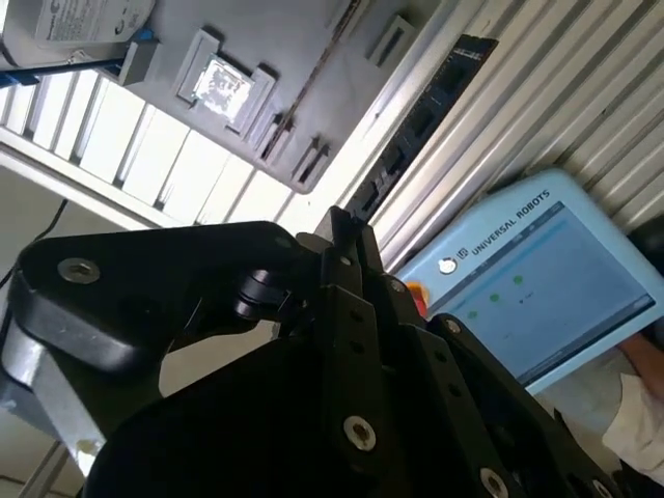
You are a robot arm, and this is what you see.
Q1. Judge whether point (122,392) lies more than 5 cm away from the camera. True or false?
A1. True.

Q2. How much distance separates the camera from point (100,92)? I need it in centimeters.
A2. 33.3

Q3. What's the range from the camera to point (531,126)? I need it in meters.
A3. 0.344

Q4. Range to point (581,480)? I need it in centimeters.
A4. 7.6

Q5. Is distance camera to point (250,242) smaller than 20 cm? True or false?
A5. True.

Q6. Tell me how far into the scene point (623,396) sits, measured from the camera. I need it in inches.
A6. 33.8

